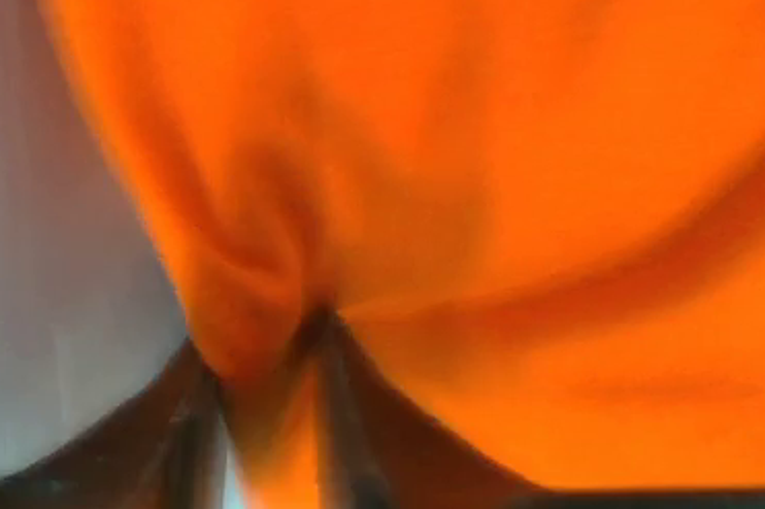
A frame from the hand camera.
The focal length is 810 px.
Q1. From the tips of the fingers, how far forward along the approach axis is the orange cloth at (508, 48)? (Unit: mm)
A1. around 27 millimetres

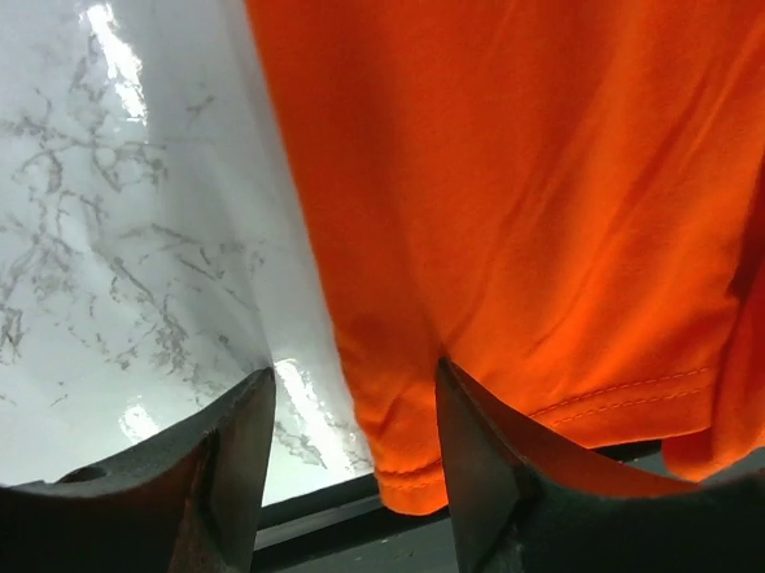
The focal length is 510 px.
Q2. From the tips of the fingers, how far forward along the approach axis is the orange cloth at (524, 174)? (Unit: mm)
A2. around 24 millimetres

